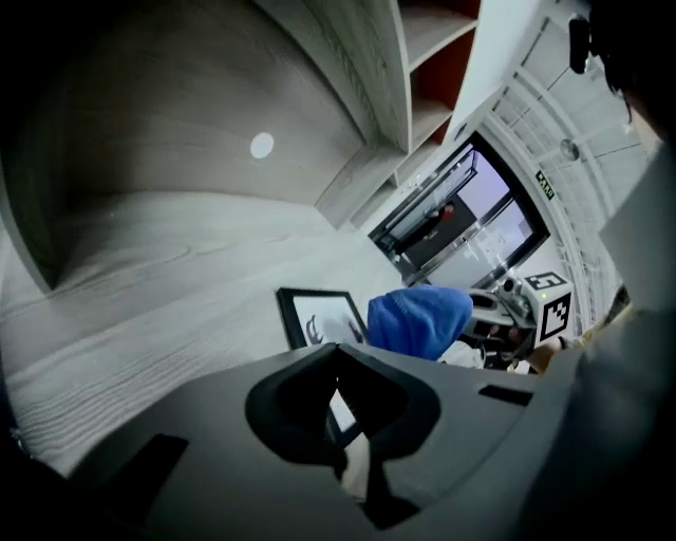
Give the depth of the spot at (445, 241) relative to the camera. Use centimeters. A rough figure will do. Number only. 225
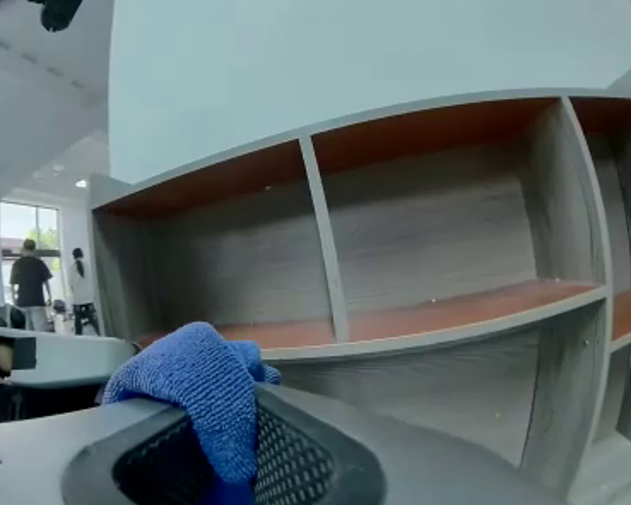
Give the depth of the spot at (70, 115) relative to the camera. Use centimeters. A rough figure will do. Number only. 144
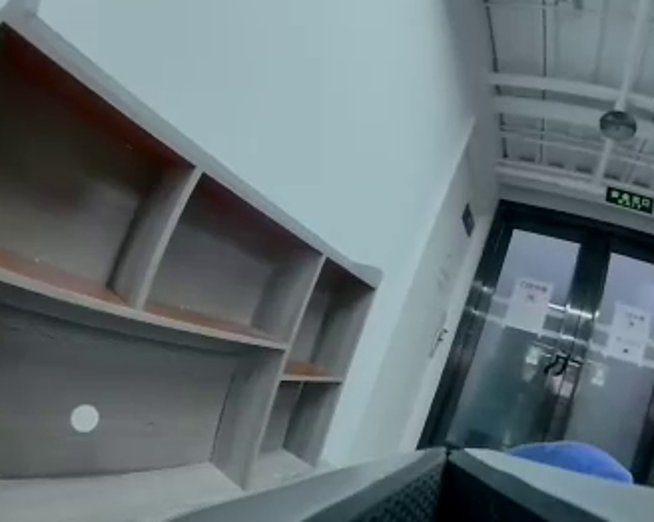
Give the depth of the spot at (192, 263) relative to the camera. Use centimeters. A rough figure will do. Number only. 60
